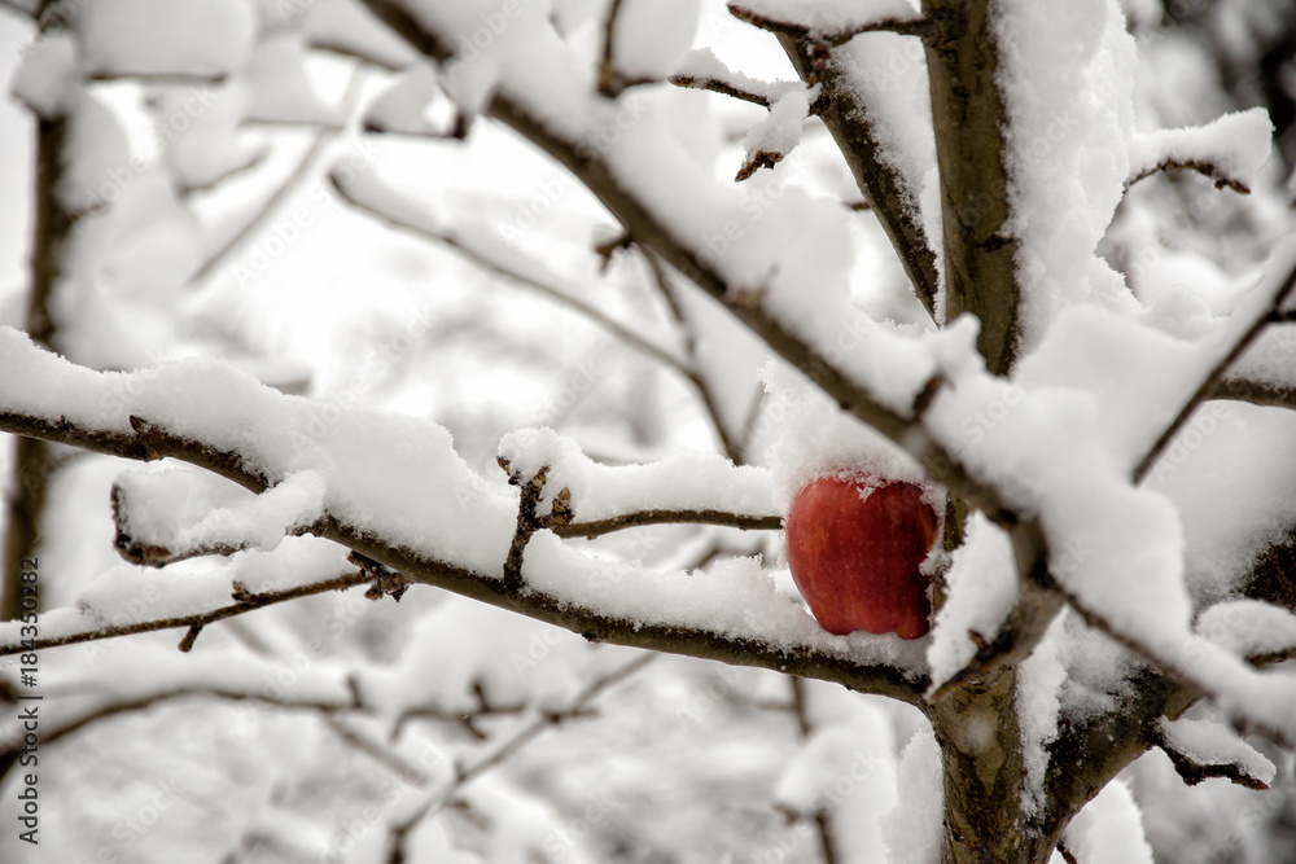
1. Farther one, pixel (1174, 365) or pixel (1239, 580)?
pixel (1239, 580)
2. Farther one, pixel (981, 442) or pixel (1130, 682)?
pixel (1130, 682)
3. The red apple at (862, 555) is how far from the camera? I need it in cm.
40.8
